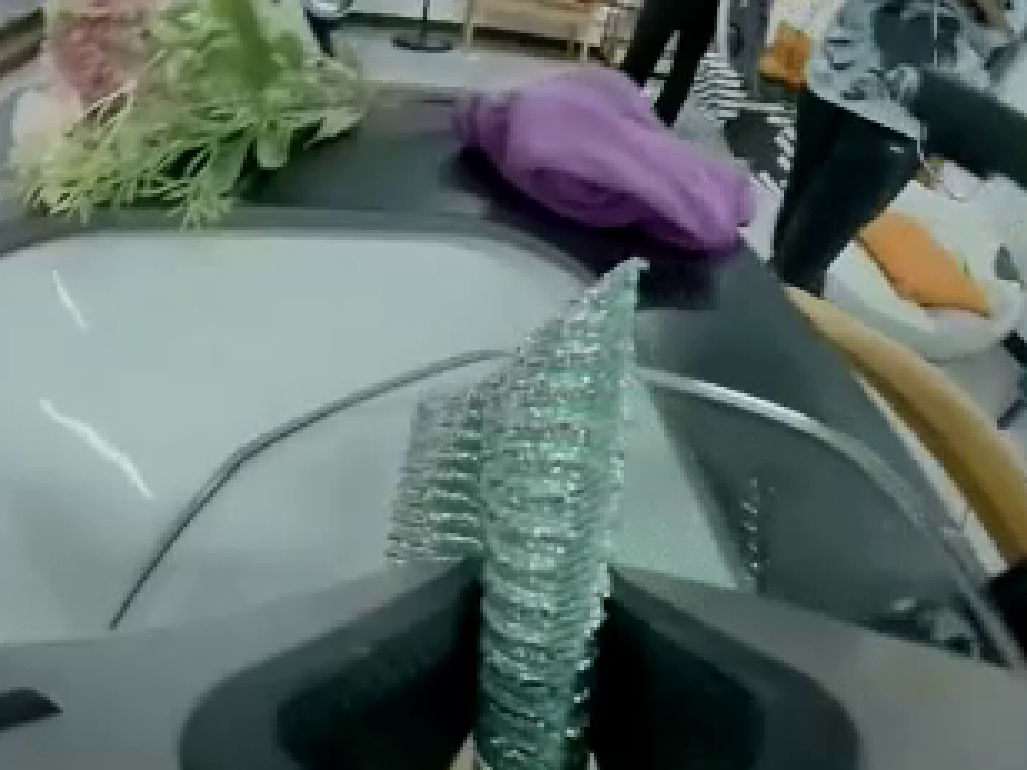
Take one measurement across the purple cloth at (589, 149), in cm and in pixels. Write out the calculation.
Real span ~ 13.0 cm
Opposite edges: (505, 86), (723, 251)
Span in the image = sqrt((723 - 505)**2 + (251 - 86)**2) = 273 px
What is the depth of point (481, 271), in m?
0.208
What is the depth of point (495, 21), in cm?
326.0
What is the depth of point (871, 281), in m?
1.478
